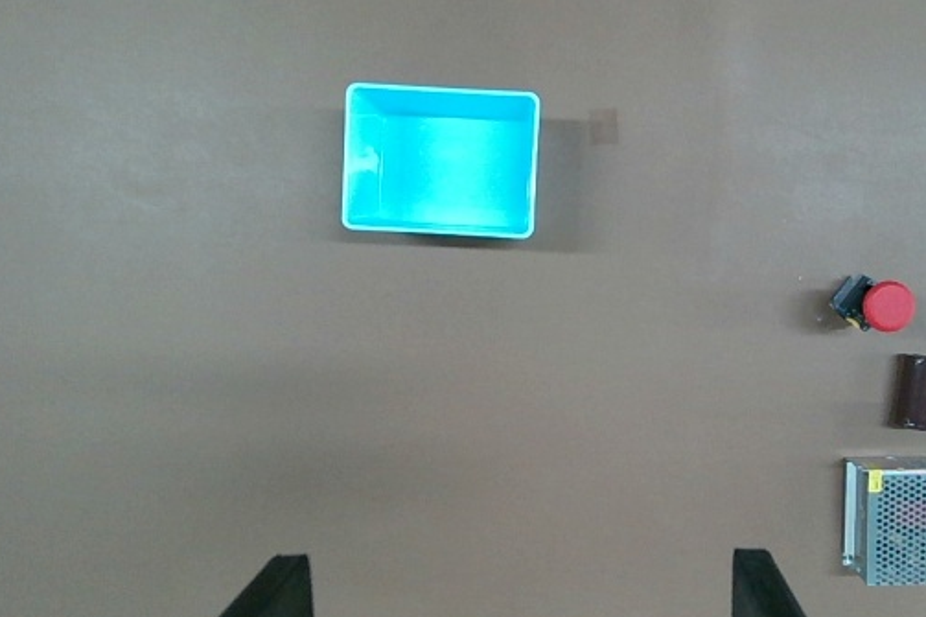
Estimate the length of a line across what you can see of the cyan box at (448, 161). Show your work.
Actual span ≈ 15.1 cm
Edge pixels: (344, 156), (537, 166)
Span in pixels = sqrt((537 - 344)^2 + (166 - 156)^2) = 193 px
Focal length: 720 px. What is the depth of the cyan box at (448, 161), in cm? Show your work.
Distance from the camera = focal length * actual span / span in pixels = 720 * 15.1 / 193 = 56.3 cm
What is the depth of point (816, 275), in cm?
60.5
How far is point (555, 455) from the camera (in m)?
0.615
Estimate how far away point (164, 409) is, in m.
0.612
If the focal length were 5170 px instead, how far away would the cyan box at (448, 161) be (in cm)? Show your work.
Distance from the camera = focal length * actual span / span in pixels = 5170 * 15.1 / 193 = 404.5 cm
